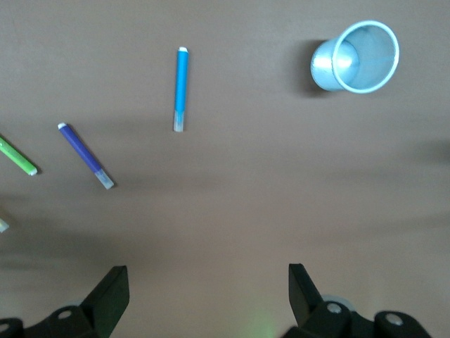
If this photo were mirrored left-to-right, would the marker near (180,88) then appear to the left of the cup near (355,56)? No
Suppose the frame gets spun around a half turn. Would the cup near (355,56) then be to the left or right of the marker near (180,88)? Left
